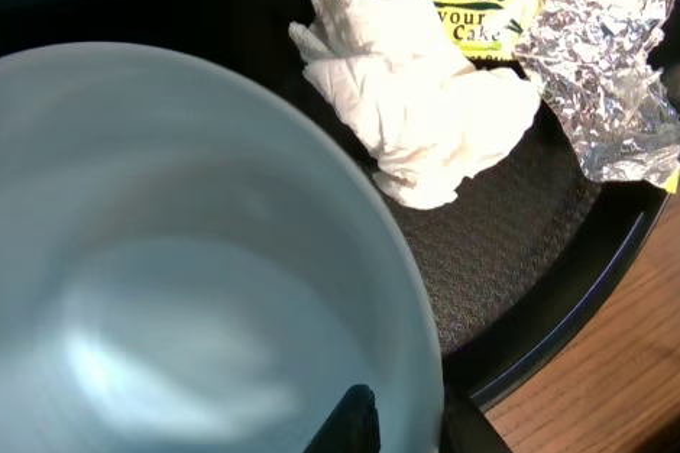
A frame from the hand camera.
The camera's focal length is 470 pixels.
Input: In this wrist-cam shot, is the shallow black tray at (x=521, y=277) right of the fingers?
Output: yes
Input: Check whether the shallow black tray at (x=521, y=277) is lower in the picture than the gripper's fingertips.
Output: no
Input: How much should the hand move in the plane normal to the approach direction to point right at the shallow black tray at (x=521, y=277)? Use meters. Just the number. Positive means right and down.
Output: (0.045, 0.021)
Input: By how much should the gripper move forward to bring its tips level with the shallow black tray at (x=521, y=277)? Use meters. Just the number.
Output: 0.088
